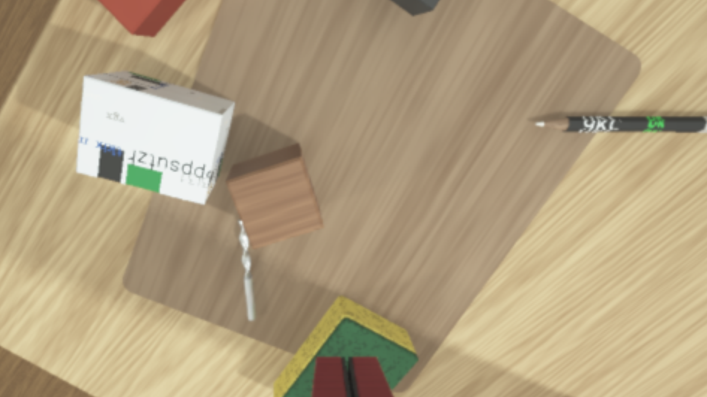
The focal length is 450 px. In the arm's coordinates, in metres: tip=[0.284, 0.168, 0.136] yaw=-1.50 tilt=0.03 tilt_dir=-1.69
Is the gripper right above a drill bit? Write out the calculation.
Drill bit: pixel (247, 275)
Spot straight below the gripper: (309, 182)
Error right in the image: about -0.041 m
Error up in the image: about -0.075 m
Image right, in the arm's axes = (cos(yaw), sin(yaw)) = (cos(-1.50), sin(-1.50)) = (0.071, -0.997)
Image up, in the arm's axes = (-sin(yaw), cos(yaw)) = (0.997, 0.071)
Move = error right * image right + error up * image up = -0.041 * (0.071, -0.997) + (-0.075) * (0.997, 0.071) = (-0.078, 0.036) m
New position = tip + move = (0.284, 0.168) + (-0.078, 0.036) = (0.206, 0.204) m
Distance to move = sqrt((-0.078)^2 + 0.036^2) = 0.086 m
Lined up (within 0.02 m)? 0.086 >= 0.02, so no
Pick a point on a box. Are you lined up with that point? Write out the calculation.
Box: pixel (153, 135)
Spot straight below the gripper: (309, 182)
Error right in the image: about -0.076 m
Error up in the image: about 0.030 m
Image right, in the arm's axes = (cos(yaw), sin(yaw)) = (cos(-1.50), sin(-1.50)) = (0.071, -0.997)
Image up, in the arm's axes = (-sin(yaw), cos(yaw)) = (0.997, 0.071)
Move = error right * image right + error up * image up = -0.076 * (0.071, -0.997) + 0.030 * (0.997, 0.071) = (0.025, 0.078) m
New position = tip + move = (0.284, 0.168) + (0.025, 0.078) = (0.309, 0.246) m
Distance to move = sqrt(0.025^2 + 0.078^2) = 0.082 m
Lined up (within 0.02 m)? 0.082 >= 0.02, so no
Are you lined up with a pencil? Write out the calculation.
Pencil: pixel (661, 124)
Spot straight below the gripper: (309, 182)
Error right in the image: about 0.215 m
Error up in the image: about 0.023 m
Image right, in the arm's axes = (cos(yaw), sin(yaw)) = (cos(-1.50), sin(-1.50)) = (0.071, -0.997)
Image up, in the arm's axes = (-sin(yaw), cos(yaw)) = (0.997, 0.071)
Move = error right * image right + error up * image up = 0.215 * (0.071, -0.997) + 0.023 * (0.997, 0.071) = (0.038, -0.213) m
New position = tip + move = (0.284, 0.168) + (0.038, -0.213) = (0.322, -0.045) m
Distance to move = sqrt(0.038^2 + (-0.213)^2) = 0.216 m
Lined up (within 0.02 m)? 0.216 >= 0.02, so no
